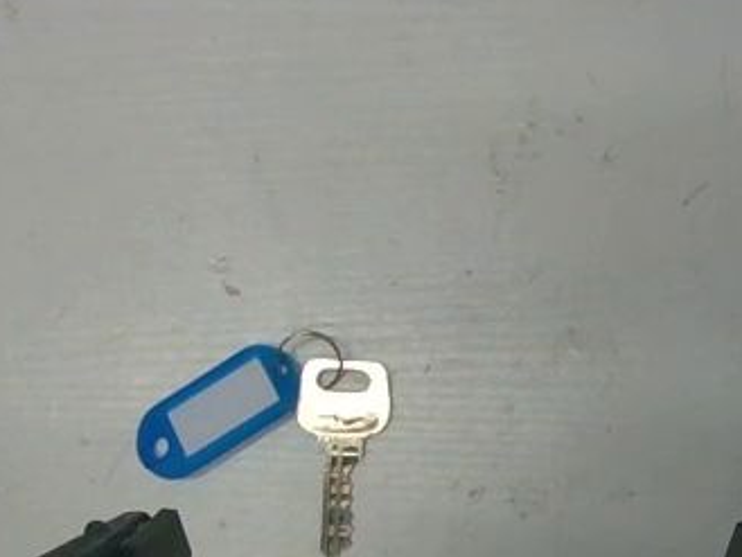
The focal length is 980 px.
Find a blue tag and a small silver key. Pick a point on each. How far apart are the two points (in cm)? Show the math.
Blue tag: at (242, 393), depth ~ 26.4 cm
Small silver key: at (341, 413), depth ~ 26.3 cm
Offset in the image plane ~ 2.8 cm
Depth offset = 26.4 - 26.3 = 0.1 cm
Straight-line distance = sqrt(offset in the image plane**2 + depth offset**2) = sqrt(2.8**2 + 0.1**2) = 2.8 cm
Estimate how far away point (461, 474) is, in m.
0.26
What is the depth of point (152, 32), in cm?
27.2
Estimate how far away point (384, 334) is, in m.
0.26
